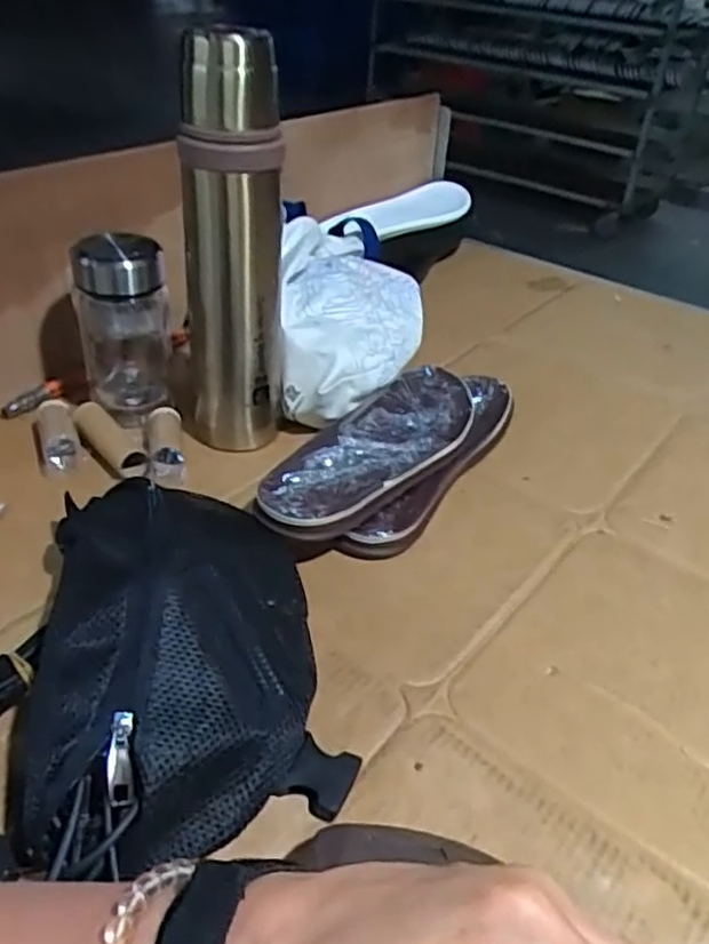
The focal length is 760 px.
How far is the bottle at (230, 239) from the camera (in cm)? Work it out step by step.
Edges: (232, 26), (230, 453)
Physical size ≈ 34.5 cm
Size in the image = √((232 − 230)² + (453 − 26)²) = 427 px
Distance = focal length × physical size / size in the image = 760 × 34.5 / 427 = 61.4 cm
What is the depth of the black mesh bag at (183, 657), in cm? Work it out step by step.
Edges: (131, 479), (131, 879)
Physical size ≈ 24.1 cm
Size in the image = 879 − 479 = 400 px
Distance = focal length × physical size / size in the image = 760 × 24.1 / 400 = 45.8 cm
